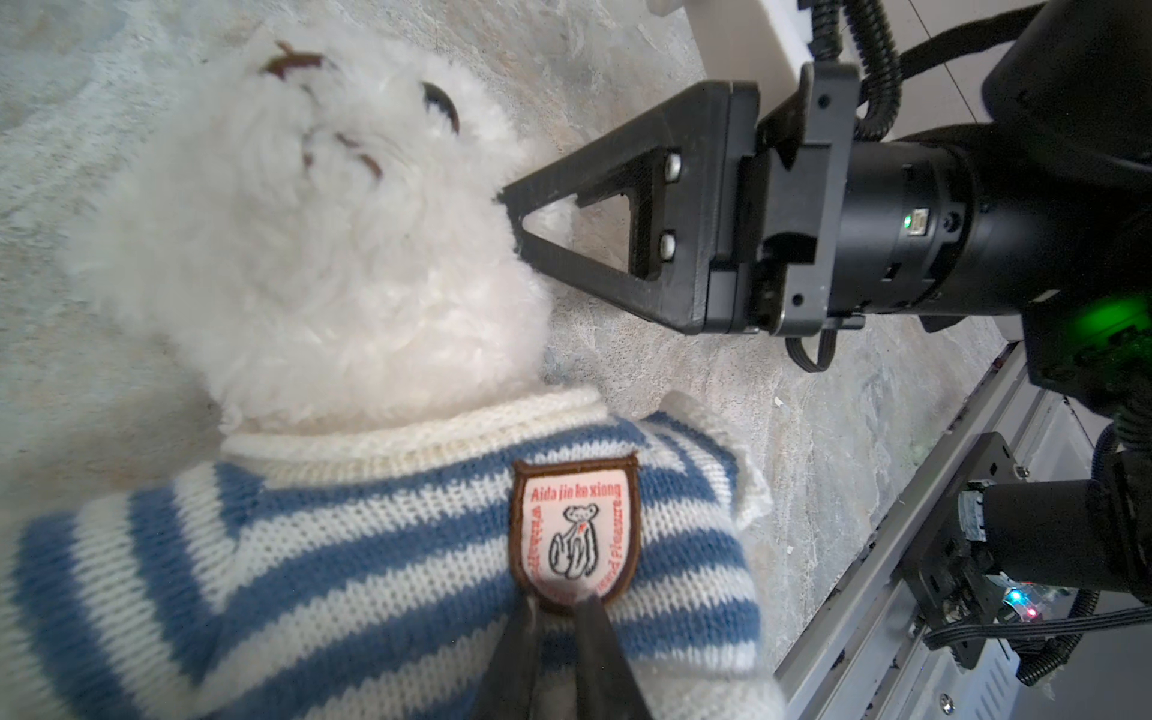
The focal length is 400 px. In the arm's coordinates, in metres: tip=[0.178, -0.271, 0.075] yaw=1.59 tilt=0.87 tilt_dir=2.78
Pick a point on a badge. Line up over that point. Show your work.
Badge: at (573, 533)
Going straight down, the gripper lands at: (552, 616)
Error right in the image ≈ 0.000 m
Error up in the image ≈ 0.017 m
Image right, in the arm's axes = (cos(yaw), sin(yaw)) = (cos(1.59), sin(1.59)) = (-0.019, 1.000)
Image up, in the arm's axes = (-sin(yaw), cos(yaw)) = (-1.000, -0.019)
Move = error right * image right + error up * image up = 0.000 * (-0.019, 1.000) + 0.017 * (-1.000, -0.019) = (-0.017, 0.000) m
Target = tip + move = (0.178, -0.271) + (-0.017, 0.000) = (0.161, -0.271) m
Length of the move = sqrt((-0.017)^2 + 0.000^2) = 0.017 m
Lined up before the move (within 0.02 m)? 0.017 < 0.02, so yes
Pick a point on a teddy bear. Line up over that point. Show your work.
Teddy bear: at (297, 238)
Going straight down, the gripper lands at: (552, 616)
Error right in the image ≈ -0.064 m
Error up in the image ≈ 0.074 m
Image right, in the arm's axes = (cos(yaw), sin(yaw)) = (cos(1.59), sin(1.59)) = (-0.019, 1.000)
Image up, in the arm's axes = (-sin(yaw), cos(yaw)) = (-1.000, -0.019)
Move = error right * image right + error up * image up = -0.064 * (-0.019, 1.000) + 0.074 * (-1.000, -0.019) = (-0.073, -0.065) m
Target = tip + move = (0.178, -0.271) + (-0.073, -0.065) = (0.105, -0.336) m
Length of the move = sqrt((-0.073)^2 + (-0.065)^2) = 0.098 m
Lined up before the move (within 0.02 m)? 0.098 >= 0.02, so no
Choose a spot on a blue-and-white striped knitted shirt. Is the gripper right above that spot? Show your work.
Blue-and-white striped knitted shirt: at (302, 583)
Going straight down, the gripper lands at: (552, 616)
Error right in the image ≈ -0.053 m
Error up in the image ≈ 0.008 m
Image right, in the arm's axes = (cos(yaw), sin(yaw)) = (cos(1.59), sin(1.59)) = (-0.019, 1.000)
Image up, in the arm's axes = (-sin(yaw), cos(yaw)) = (-1.000, -0.019)
Move = error right * image right + error up * image up = -0.053 * (-0.019, 1.000) + 0.008 * (-1.000, -0.019) = (-0.007, -0.053) m
Target = tip + move = (0.178, -0.271) + (-0.007, -0.053) = (0.171, -0.324) m
Length of the move = sqrt((-0.007)^2 + (-0.053)^2) = 0.053 m
Lined up (within 0.02 m)? 0.053 >= 0.02, so no
